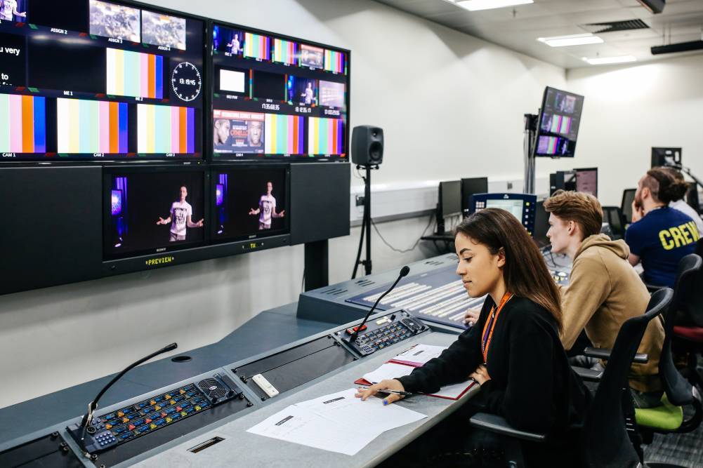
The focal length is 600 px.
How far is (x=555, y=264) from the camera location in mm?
3775

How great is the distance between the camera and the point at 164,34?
260 cm

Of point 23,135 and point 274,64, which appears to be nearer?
point 23,135

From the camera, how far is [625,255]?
227 centimetres

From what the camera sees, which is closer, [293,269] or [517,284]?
[517,284]

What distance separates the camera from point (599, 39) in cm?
652

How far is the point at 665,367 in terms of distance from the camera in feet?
7.11

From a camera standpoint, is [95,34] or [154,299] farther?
[154,299]

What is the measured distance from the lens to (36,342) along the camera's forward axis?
2703 millimetres

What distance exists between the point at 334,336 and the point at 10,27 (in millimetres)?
1587

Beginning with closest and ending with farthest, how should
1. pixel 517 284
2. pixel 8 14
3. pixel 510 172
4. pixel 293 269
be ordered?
1. pixel 517 284
2. pixel 8 14
3. pixel 293 269
4. pixel 510 172

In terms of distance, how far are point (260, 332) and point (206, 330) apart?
1196mm

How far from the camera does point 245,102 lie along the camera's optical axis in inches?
117

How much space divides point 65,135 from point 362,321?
53.1 inches

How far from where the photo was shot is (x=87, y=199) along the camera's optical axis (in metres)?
2.36

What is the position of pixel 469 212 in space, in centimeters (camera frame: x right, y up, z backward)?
(71, 13, -365)

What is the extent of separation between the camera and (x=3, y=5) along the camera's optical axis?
2129mm

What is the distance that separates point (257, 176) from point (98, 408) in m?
1.71

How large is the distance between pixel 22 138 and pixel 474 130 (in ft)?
16.0

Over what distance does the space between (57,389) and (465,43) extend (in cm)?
485

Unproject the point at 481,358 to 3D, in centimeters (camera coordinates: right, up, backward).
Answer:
(40, -38, -184)

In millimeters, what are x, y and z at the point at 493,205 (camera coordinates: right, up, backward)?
(819, 166, -3486)

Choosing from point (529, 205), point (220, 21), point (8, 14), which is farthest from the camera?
point (529, 205)
